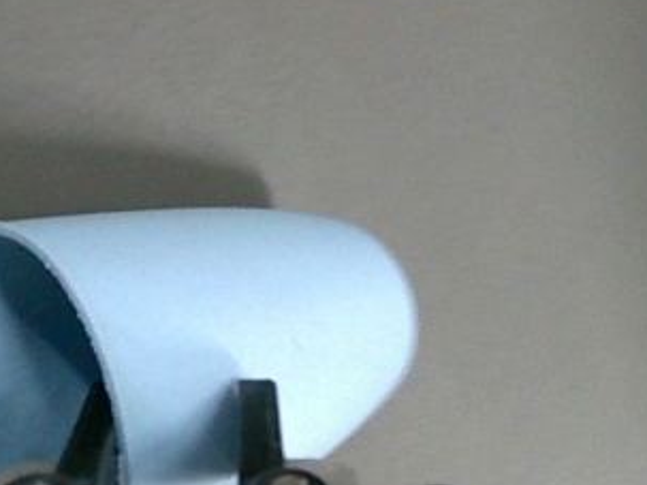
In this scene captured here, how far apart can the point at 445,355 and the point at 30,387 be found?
0.173 meters

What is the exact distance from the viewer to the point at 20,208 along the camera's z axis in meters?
0.197

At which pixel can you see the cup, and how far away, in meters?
[231,315], 0.160 meters

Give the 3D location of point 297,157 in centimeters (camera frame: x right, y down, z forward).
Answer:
(-0.8, -2.6, 24.6)

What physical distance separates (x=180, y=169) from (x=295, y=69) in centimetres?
4.4

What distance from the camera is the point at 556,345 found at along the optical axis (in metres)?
0.368

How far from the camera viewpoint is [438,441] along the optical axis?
0.341 metres

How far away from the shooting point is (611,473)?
43.9 centimetres

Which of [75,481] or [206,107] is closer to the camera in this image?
[75,481]

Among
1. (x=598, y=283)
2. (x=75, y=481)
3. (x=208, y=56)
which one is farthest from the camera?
(x=598, y=283)

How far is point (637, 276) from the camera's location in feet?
1.285

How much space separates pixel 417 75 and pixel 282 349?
12.7 centimetres

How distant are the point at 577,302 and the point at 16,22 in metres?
0.269

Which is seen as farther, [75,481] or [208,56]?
[208,56]

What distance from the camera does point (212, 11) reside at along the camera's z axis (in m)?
0.211

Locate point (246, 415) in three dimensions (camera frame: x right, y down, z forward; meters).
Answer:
(-0.014, 0.030, 0.150)

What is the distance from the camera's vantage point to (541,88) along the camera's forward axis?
0.998 feet

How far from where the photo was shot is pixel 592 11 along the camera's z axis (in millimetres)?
307
